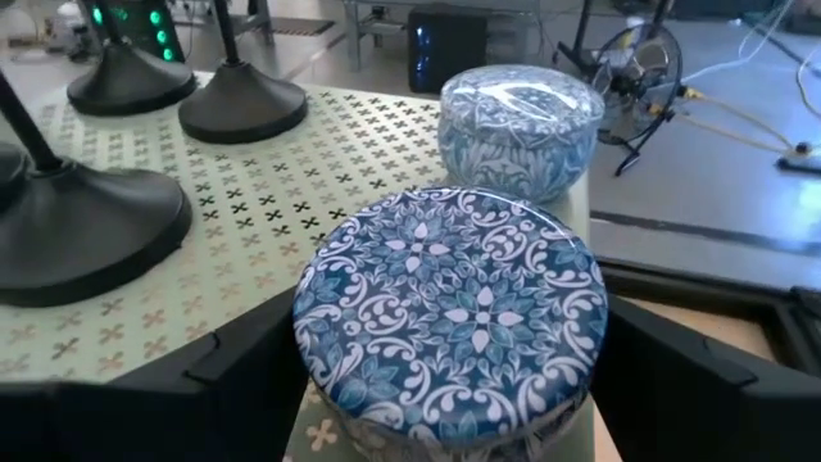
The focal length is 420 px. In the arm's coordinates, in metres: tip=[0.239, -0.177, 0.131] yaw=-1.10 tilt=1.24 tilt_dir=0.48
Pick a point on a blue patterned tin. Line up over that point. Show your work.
Blue patterned tin: pixel (448, 308)
Going straight down, the gripper lands at: (449, 299)
Error right in the picture ≈ -0.003 m
Error up in the picture ≈ -0.021 m
Picture right, in the arm's axes = (cos(yaw), sin(yaw)) = (cos(-1.10), sin(-1.10)) = (0.454, -0.891)
Picture up, in the arm's axes = (-sin(yaw), cos(yaw)) = (0.891, 0.454)
Move = error right * picture right + error up * picture up = -0.003 * (0.454, -0.891) + (-0.021) * (0.891, 0.454) = (-0.020, -0.007) m
Goal = tip + move = (0.239, -0.177) + (-0.020, -0.007) = (0.219, -0.184) m
Length of the move = sqrt((-0.020)^2 + (-0.007)^2) = 0.021 m
Lined up before the move (within 0.02 m)? 0.021 >= 0.02, so no
